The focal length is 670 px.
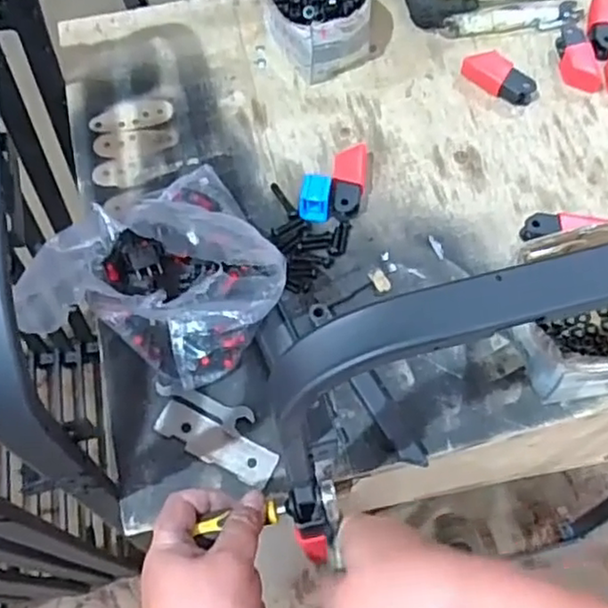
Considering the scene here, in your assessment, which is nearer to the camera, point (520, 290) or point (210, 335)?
point (520, 290)

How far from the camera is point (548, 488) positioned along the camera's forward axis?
4.357ft

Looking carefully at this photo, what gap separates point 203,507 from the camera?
476 millimetres

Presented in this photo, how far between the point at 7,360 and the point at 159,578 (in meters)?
0.17

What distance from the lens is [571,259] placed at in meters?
0.34

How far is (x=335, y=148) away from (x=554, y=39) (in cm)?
32.9

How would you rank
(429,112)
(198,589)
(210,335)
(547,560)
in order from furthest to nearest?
(547,560), (429,112), (210,335), (198,589)

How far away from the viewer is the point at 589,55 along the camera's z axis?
0.80 metres

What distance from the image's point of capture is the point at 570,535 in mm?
1259

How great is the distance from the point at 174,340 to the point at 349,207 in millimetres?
233

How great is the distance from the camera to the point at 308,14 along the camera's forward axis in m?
0.77

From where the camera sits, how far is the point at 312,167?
748 millimetres

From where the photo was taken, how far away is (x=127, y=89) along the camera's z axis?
2.605 ft

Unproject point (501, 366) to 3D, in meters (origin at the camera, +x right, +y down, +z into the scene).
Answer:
(0.192, 0.060, 0.649)

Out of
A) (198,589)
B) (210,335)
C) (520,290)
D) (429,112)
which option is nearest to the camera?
(520,290)

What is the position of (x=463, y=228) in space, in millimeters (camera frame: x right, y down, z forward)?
(172, -82, 718)

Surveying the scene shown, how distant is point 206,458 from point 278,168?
12.94 inches

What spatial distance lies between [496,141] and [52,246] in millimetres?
499

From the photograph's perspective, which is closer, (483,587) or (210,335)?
(483,587)

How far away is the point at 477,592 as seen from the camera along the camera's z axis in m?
0.36

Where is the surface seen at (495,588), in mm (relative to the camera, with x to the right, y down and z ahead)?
(102, 152, 359)

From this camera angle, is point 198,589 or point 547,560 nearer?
point 198,589

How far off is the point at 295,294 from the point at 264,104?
0.25m
